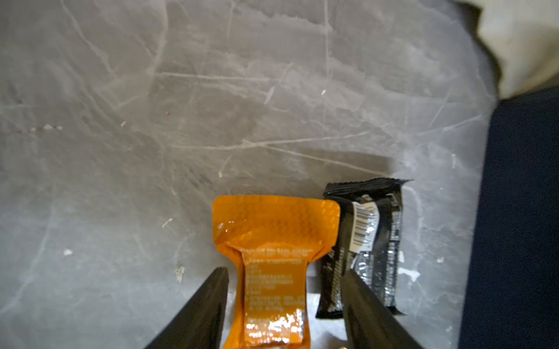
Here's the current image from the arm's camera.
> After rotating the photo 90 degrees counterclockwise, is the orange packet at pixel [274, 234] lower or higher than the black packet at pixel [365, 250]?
lower
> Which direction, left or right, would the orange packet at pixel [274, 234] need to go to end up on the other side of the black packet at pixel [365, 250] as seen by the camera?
right
